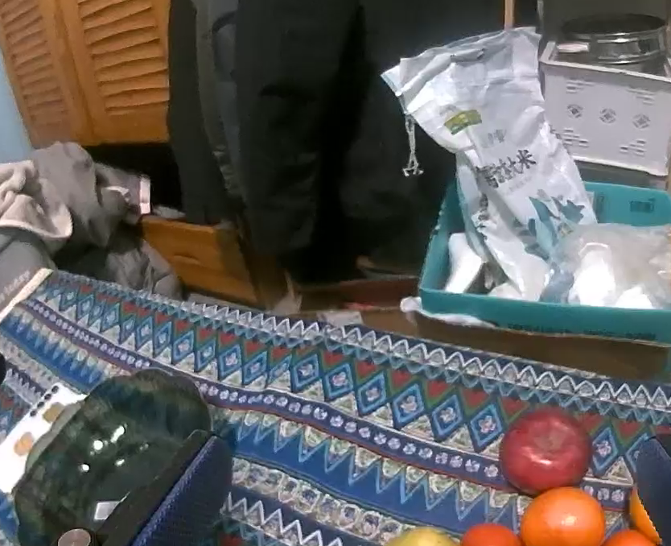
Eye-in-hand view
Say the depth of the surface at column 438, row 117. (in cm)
55.7 cm.
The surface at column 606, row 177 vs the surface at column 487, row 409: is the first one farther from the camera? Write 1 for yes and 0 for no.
1
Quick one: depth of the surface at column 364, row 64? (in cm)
63.5 cm.
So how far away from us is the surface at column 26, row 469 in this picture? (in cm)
45.0 cm.
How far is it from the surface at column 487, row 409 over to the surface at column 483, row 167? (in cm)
29.5 cm.
